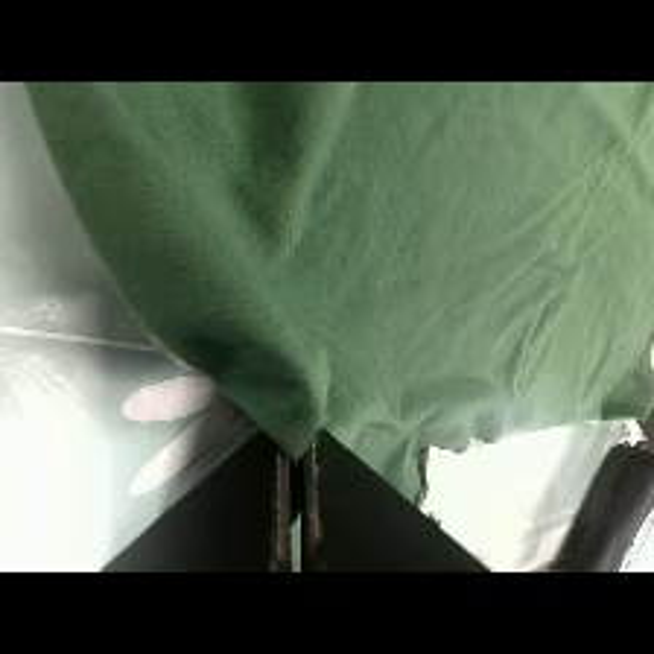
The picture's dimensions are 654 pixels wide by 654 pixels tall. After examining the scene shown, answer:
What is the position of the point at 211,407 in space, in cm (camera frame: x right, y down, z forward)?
(-2.7, 2.0, 20.5)

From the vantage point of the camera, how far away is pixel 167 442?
19.7cm

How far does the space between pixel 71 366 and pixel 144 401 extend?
2.6 centimetres

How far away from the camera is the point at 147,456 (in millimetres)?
194

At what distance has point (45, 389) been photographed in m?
0.160

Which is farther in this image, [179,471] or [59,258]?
[179,471]

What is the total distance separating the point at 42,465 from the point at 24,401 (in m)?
0.020

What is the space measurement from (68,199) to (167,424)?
0.073 m

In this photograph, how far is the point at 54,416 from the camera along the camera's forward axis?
6.51 inches

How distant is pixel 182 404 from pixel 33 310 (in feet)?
0.187

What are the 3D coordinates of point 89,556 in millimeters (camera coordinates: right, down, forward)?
(-59, 60, 192)

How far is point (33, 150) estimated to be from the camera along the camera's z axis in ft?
0.443

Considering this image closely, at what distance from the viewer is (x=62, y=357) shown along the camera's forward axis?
0.160 m

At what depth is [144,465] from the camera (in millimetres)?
194

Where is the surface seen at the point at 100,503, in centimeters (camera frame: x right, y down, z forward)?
(-5.5, 4.4, 18.8)

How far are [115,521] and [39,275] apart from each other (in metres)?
0.080

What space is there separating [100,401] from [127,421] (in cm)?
1.2

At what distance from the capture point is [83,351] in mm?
163

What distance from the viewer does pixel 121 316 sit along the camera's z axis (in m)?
0.167
